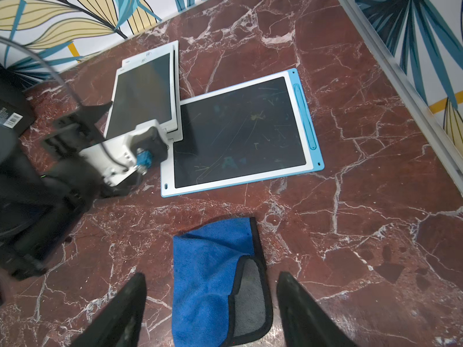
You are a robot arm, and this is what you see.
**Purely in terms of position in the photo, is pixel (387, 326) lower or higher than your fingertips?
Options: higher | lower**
lower

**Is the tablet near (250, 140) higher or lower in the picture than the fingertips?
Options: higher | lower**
higher

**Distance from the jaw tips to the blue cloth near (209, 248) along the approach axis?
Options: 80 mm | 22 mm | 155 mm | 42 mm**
155 mm

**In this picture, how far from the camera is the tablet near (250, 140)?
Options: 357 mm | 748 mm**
357 mm

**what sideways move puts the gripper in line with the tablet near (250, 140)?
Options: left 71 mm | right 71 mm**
right 71 mm

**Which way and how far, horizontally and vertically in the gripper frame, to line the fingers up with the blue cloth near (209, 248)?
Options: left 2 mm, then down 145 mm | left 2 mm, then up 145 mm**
left 2 mm, then down 145 mm

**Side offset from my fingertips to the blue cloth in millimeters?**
left 2 mm

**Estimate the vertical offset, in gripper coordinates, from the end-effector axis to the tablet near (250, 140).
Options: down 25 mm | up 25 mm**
down 25 mm

